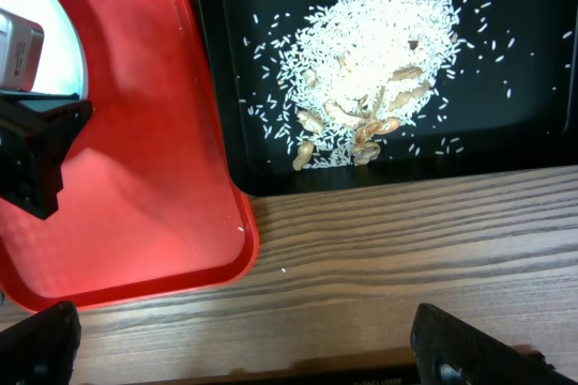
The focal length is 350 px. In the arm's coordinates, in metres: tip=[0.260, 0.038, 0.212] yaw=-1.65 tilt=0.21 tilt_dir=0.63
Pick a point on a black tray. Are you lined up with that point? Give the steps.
Black tray: pixel (522, 133)
Spot straight below the gripper: (281, 167)
Offset right in the image ≈ 0.185 m
Offset up in the image ≈ 0.033 m
Image right, in the arm's axes = (cos(yaw), sin(yaw)) = (cos(-1.65), sin(-1.65)) = (-0.079, -0.997)
Image up, in the arm's axes = (-sin(yaw), cos(yaw)) = (0.997, -0.079)
Move = offset right × image right + offset up × image up = 0.185 × (-0.079, -0.997) + 0.033 × (0.997, -0.079) = (0.018, -0.187) m
Target = tip + move = (0.260, 0.038) + (0.018, -0.187) = (0.278, -0.149) m
Distance to move = √(0.018² + (-0.187)²) = 0.188 m
Lined up (within 0.02 m)? 0.188 ≥ 0.02, so no
